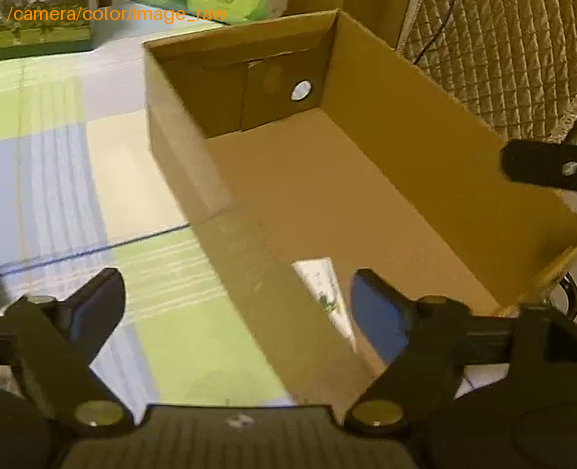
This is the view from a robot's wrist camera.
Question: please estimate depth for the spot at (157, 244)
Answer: about 401 millimetres

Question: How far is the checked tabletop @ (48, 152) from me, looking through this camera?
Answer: about 442 millimetres

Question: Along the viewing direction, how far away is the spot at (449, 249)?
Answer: about 442 millimetres

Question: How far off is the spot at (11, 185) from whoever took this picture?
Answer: about 407 millimetres

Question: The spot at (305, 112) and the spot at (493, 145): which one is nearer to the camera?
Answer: the spot at (493, 145)

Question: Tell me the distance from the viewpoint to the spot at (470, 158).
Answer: about 382 millimetres

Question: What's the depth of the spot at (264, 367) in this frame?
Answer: about 347 millimetres

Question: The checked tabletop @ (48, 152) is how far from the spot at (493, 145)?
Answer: about 422 millimetres

